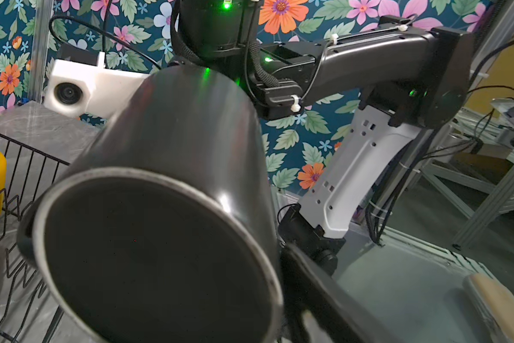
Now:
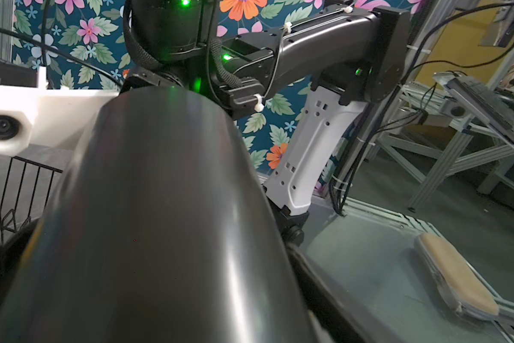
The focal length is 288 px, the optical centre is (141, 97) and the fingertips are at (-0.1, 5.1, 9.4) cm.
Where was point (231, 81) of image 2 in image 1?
[268, 80]
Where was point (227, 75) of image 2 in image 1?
[265, 75]
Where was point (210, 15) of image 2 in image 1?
[251, 18]
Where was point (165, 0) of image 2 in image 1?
[209, 4]
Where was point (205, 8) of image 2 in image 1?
[245, 12]
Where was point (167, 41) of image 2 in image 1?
[209, 40]
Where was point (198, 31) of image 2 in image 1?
[239, 32]
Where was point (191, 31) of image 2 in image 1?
[231, 32]
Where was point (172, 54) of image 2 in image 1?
[213, 51]
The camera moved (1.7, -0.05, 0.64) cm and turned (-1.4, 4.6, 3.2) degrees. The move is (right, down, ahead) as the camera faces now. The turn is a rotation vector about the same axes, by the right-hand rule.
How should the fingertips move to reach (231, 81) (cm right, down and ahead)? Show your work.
Same point in image 1: (268, 80)
Lens distortion: small, but non-square pixels can throw off triangulation
Depth: about 25.2 cm
Right of the camera = (x - centre x) * depth / focal length = (231 - 141) * 25.2 / 288 = 7.9 cm
Down from the camera = (y - centre y) * depth / focal length = (81 - 97) * 25.2 / 288 = -1.4 cm
From the fingertips = (right, down, depth) - fingertips = (7.9, -1.4, 25.2) - (-0.1, 5.1, 9.4) = (8.0, -6.5, 15.8) cm
Between the fingers? no
